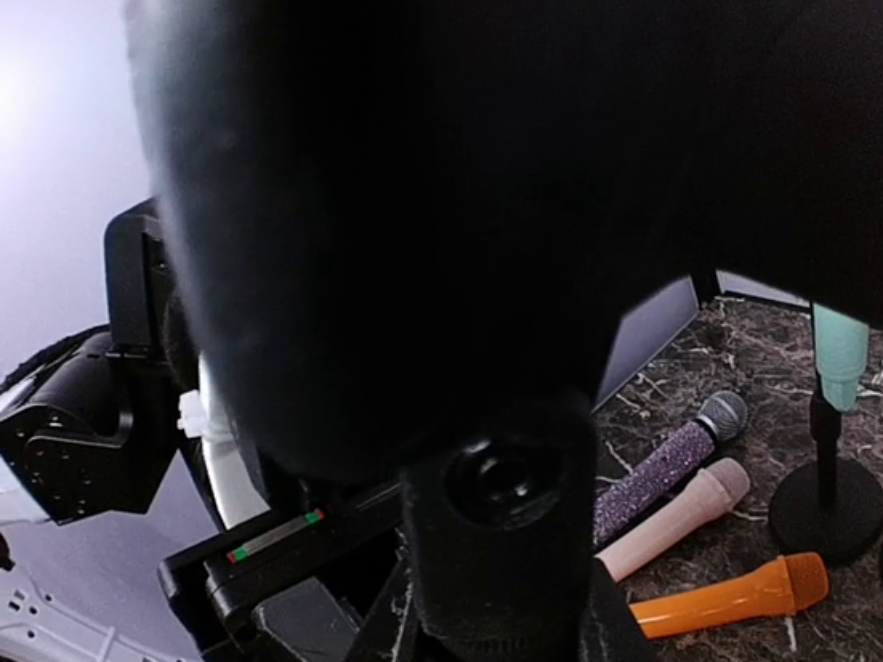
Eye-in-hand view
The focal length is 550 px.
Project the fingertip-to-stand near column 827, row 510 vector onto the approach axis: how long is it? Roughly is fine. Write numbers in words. Twenty-one centimetres
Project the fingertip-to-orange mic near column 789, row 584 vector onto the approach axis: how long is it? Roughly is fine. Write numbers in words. Fifteen centimetres
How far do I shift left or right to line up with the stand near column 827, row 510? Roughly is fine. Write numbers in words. Right twenty-eight centimetres
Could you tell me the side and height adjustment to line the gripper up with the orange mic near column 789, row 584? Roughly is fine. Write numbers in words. Right twenty-one centimetres and down twenty-four centimetres
